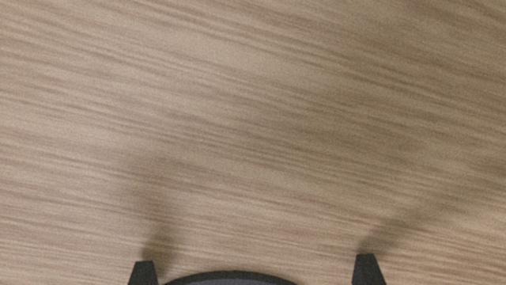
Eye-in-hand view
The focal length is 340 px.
Input: For alignment with the spot at (471, 264), what lateral step should the arm take?
A. 0.089m to the right B. 0.089m to the left
Output: A. 0.089m to the right
Input: For alignment with the spot at (470, 282), what lateral step should the arm take?
A. 0.092m to the left B. 0.092m to the right
Output: B. 0.092m to the right
Input: How far forward, along the gripper's axis, is the spot at (470, 282) from the tips of the jaws (meters)?
Output: 0.006m
Input: How far vertically does the spot at (470, 282) sit from the gripper's forward line, in the gripper's own frame (meters)?
Output: 0.016m down
